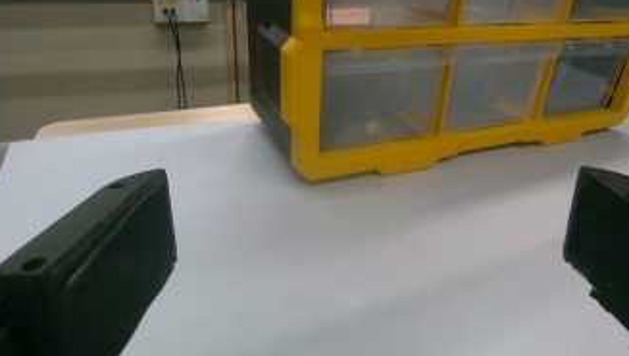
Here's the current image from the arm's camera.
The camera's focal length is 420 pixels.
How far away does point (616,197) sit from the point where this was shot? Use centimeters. 7.9 cm
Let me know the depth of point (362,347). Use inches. 8.2 in
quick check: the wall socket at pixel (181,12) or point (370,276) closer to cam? Point (370,276)
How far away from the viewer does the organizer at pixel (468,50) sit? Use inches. 13.0 in
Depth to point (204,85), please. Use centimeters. 144.7 cm
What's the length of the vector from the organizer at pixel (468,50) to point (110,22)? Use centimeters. 125.0 cm
